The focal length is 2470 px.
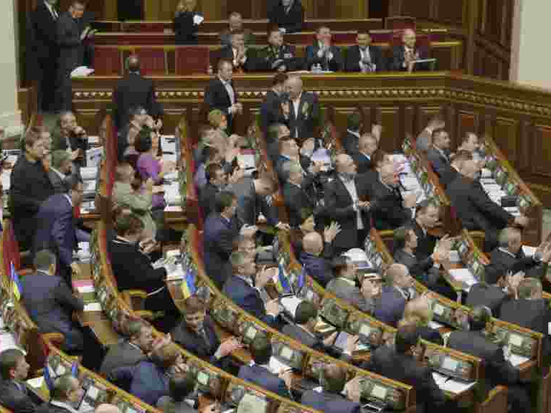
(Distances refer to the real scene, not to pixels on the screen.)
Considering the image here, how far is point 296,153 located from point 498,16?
8.78 m

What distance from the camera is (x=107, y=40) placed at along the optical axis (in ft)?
95.2

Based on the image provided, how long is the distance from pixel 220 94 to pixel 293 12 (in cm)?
480

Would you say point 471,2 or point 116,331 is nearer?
point 116,331

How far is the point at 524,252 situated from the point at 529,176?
573 centimetres

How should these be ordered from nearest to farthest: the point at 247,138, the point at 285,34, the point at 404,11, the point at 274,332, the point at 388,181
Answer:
the point at 274,332, the point at 388,181, the point at 247,138, the point at 285,34, the point at 404,11

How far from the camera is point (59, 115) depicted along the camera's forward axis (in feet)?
70.8

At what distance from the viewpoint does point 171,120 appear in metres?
25.6

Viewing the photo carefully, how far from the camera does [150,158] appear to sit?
20642mm

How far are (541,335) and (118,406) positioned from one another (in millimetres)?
3541

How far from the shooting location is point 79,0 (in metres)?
28.1

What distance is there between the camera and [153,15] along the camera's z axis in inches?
1313

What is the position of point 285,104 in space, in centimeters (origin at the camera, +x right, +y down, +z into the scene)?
(9, -98, 2359)

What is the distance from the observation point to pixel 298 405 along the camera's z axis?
12633 mm

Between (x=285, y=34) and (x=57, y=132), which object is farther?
(x=285, y=34)

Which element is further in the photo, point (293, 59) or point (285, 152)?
point (293, 59)

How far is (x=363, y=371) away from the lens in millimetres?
13624

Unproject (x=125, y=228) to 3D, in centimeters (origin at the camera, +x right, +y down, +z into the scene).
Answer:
(-99, 14, 1633)

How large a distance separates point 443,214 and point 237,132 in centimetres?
601

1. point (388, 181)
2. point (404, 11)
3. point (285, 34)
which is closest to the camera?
point (388, 181)

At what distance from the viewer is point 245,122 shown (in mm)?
25782

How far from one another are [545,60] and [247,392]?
13.0 metres

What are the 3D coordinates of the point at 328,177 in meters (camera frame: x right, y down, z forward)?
(0.46, -0.25, 21.50)
